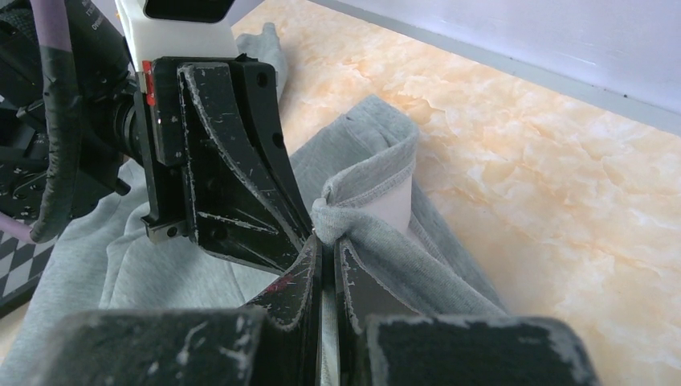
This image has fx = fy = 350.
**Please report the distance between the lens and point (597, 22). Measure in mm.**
Its depth is about 263 millimetres.

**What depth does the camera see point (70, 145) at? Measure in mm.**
The depth is 152 millimetres.

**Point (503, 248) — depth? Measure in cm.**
Depth: 24.1 centimetres.

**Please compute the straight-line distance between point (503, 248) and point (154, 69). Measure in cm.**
roughly 23.4 centimetres

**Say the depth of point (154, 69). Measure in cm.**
Roughly 15.3 centimetres from the viewpoint.

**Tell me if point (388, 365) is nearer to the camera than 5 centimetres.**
Yes.

